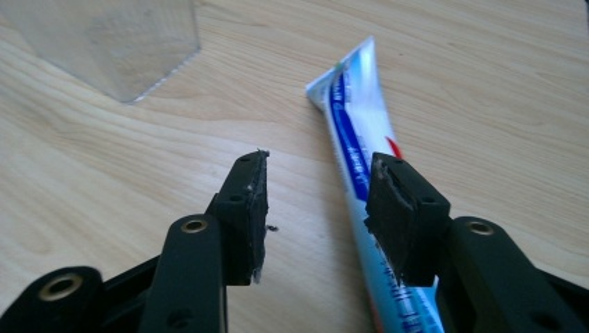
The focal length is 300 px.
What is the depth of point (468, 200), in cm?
18.5
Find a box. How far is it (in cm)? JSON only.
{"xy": [118, 42], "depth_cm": 17.7}
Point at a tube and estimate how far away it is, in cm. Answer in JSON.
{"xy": [352, 104], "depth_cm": 17.4}
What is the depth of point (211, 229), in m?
0.07
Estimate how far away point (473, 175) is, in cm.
19.5
